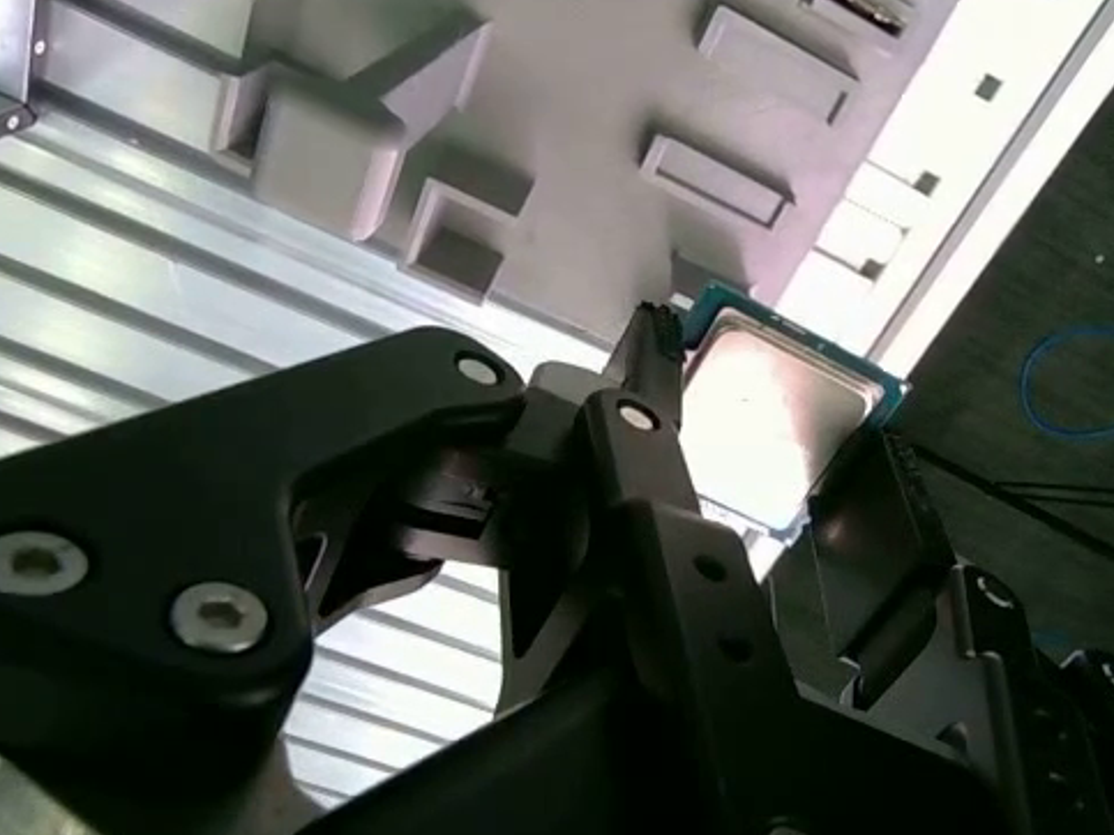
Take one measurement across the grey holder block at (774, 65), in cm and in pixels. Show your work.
True size ~ 5.5 cm
Endpoints: (706, 26), (842, 104)
Size in the image = sqrt((842 - 706)**2 + (104 - 26)**2) = 157 px
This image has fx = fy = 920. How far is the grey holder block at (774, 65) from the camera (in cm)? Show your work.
Depth = focal length * true size / size in the image = 920 * 5.5 / 157 = 32.2 cm
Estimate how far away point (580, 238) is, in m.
0.36
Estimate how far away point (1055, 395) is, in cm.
137.3
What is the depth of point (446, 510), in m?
0.11
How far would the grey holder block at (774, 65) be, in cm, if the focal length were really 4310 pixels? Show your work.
Depth = focal length * true size / size in the image = 4310 * 5.5 / 157 = 151.0 cm
